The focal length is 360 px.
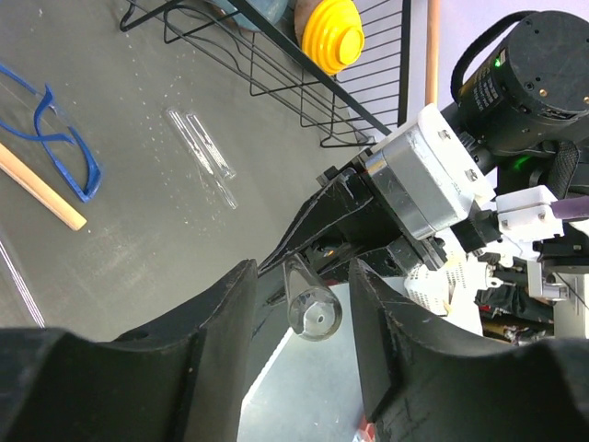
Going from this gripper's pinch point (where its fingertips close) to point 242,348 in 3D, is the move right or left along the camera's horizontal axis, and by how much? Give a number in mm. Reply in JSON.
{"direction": "left", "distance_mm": 18}

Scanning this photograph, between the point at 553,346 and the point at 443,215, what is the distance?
0.113 m

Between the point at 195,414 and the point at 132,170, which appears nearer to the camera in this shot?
the point at 195,414

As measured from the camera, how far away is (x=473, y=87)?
0.201 m

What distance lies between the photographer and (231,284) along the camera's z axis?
0.362ft

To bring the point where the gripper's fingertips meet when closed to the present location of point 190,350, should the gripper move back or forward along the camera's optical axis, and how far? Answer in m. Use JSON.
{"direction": "back", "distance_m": 0.087}

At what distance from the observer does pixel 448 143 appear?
0.144 m

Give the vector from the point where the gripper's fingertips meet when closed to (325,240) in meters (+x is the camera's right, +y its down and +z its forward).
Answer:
(0.016, -0.006, 0.092)

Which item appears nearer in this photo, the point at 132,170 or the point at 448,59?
the point at 132,170

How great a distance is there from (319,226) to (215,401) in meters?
0.150

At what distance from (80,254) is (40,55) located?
18.1 cm

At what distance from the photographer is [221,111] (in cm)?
48.0

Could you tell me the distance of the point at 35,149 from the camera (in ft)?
1.015

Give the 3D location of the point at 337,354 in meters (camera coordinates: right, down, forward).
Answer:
(0.075, 0.260, 0.704)

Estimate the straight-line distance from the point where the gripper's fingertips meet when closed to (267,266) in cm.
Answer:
10.8

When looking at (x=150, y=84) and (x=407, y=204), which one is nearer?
(x=407, y=204)

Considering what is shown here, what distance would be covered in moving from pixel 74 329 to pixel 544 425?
39.0 cm

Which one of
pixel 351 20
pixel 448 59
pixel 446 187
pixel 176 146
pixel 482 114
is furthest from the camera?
pixel 448 59

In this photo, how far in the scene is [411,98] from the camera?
2.039 feet

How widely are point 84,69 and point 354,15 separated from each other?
1.366 feet

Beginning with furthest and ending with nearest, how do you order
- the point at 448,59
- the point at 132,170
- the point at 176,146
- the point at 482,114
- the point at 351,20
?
the point at 448,59 → the point at 351,20 → the point at 176,146 → the point at 132,170 → the point at 482,114

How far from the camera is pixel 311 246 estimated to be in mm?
243

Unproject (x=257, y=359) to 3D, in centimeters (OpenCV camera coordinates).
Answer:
(-6.1, 20.1, 52.4)

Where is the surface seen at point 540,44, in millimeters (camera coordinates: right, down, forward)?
(117, -85, 172)

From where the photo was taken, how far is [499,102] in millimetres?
183

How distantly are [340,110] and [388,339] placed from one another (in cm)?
69.3

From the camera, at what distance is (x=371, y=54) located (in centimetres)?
66.6
